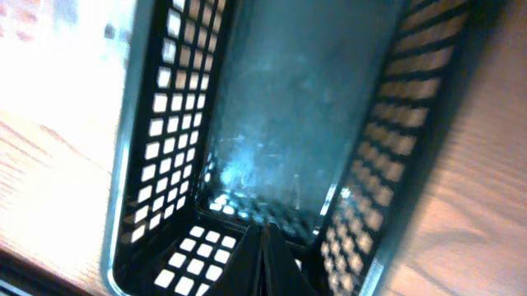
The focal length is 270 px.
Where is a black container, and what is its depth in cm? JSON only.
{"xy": [293, 95], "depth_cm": 18.3}
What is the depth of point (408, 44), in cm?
14.3
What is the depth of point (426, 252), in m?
0.19
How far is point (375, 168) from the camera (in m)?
0.14
